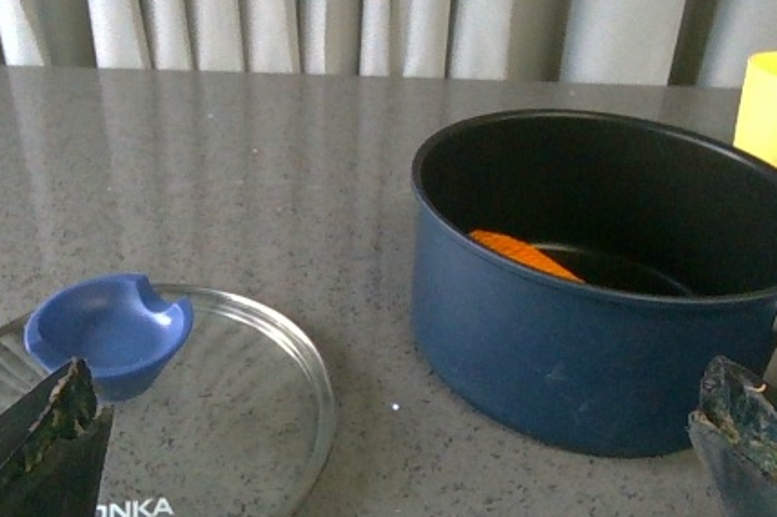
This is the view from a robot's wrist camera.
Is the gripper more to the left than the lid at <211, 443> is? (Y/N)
N
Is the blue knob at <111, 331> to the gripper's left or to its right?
The blue knob at <111, 331>? left.
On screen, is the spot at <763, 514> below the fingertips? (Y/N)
Y.
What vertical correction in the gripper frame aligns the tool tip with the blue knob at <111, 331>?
It's 0.112 meters down in the gripper's frame.
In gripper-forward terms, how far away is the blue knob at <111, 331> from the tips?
Roughly 0.148 meters.
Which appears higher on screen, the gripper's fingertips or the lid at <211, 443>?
In the photo, the gripper's fingertips appear higher than the lid at <211, 443>.
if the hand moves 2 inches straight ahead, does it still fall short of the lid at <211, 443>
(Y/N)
Y
